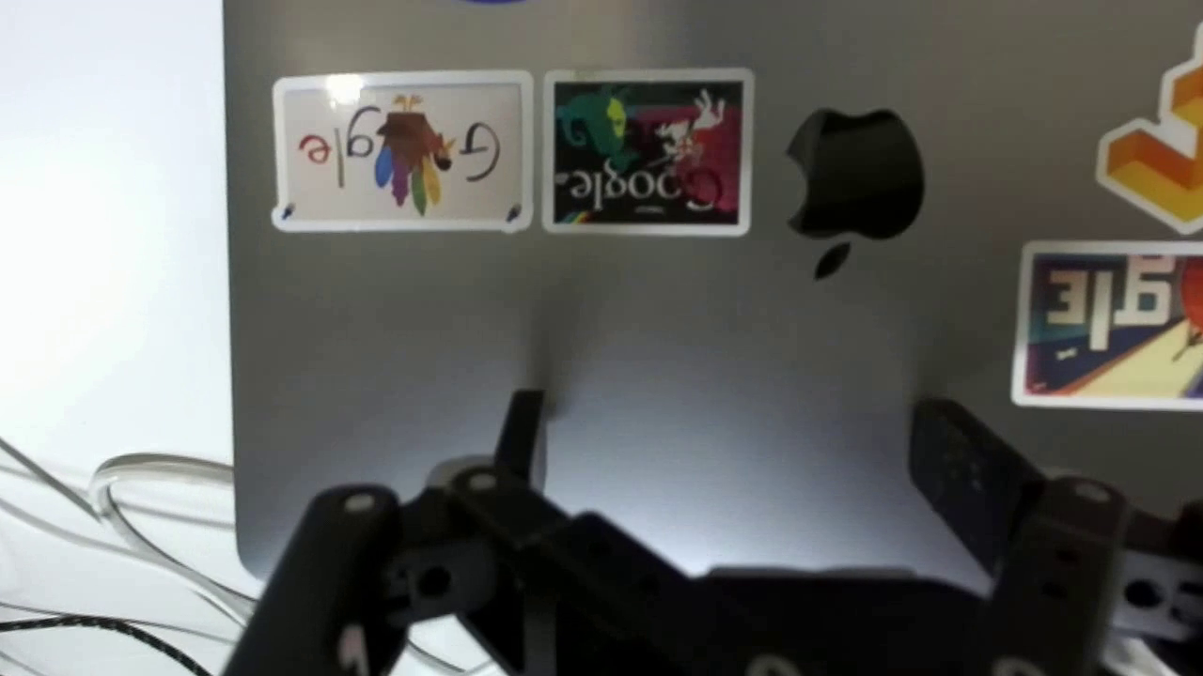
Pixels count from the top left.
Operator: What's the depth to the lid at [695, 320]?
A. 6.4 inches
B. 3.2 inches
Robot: A.
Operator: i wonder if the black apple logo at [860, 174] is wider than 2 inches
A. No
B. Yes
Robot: A.
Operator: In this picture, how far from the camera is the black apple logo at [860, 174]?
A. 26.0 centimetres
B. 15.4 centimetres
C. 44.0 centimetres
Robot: B.
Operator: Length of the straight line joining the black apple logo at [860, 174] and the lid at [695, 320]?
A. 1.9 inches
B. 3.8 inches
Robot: A.
